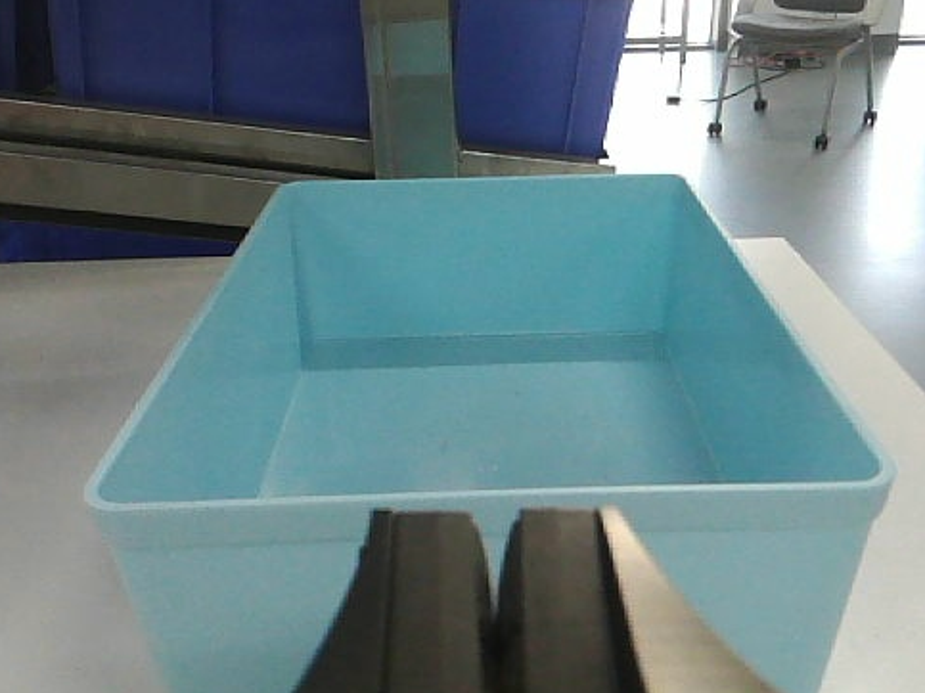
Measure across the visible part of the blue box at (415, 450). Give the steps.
Real size ~ 24.0 cm
Edges: (100, 467), (860, 427)
Apparent size = sqrt((860 - 100)**2 + (467 - 427)**2) = 761 px
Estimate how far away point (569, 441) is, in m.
0.490
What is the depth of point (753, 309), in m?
0.414
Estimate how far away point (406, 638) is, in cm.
8.7
